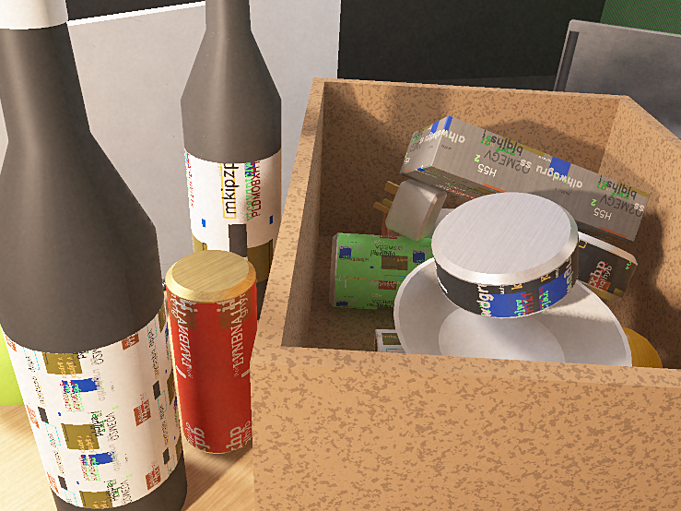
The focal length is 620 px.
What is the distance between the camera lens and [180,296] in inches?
13.67

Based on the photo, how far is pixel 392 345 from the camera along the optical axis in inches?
15.49

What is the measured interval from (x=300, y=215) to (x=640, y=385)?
7.59 inches

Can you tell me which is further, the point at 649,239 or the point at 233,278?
the point at 649,239

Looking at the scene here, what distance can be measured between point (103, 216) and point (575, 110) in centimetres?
47.2

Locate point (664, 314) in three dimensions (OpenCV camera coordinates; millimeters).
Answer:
(251, 45, 478)

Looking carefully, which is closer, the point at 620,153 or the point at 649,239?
the point at 649,239

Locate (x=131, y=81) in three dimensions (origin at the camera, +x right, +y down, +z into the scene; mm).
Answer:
(-246, -204, 723)

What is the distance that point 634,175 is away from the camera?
54.1 centimetres

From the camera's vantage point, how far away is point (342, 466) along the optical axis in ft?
0.911

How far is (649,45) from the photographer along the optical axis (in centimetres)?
174.1

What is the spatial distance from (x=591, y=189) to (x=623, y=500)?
0.250 m

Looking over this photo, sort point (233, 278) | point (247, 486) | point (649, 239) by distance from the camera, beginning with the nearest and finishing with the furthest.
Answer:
1. point (233, 278)
2. point (247, 486)
3. point (649, 239)

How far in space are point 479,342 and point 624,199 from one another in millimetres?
184

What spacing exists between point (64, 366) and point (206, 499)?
15.5 centimetres

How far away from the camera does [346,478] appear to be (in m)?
0.282

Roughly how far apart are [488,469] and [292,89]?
781mm

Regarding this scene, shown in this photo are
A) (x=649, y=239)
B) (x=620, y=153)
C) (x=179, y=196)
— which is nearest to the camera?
(x=649, y=239)

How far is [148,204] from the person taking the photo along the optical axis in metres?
0.811

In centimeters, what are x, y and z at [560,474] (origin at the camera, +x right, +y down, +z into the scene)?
(9.9, 9.8, 27.7)

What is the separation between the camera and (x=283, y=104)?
3.127 ft

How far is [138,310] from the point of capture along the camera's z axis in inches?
11.23

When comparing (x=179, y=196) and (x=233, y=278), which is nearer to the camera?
(x=233, y=278)
